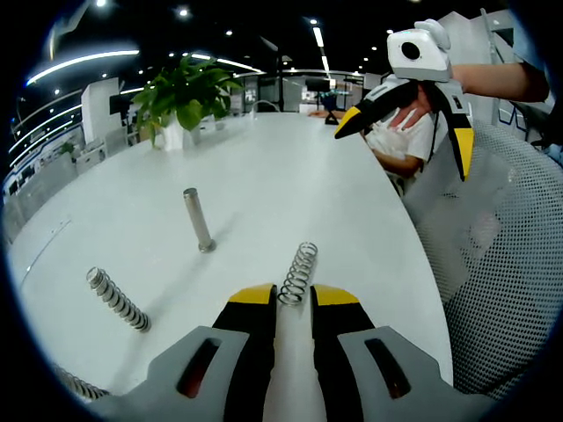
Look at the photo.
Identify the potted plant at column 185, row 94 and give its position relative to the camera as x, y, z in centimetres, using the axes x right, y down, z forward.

-27.8, -29.4, 37.6

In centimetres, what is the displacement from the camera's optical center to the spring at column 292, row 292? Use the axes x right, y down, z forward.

0.2, 6.1, 12.0

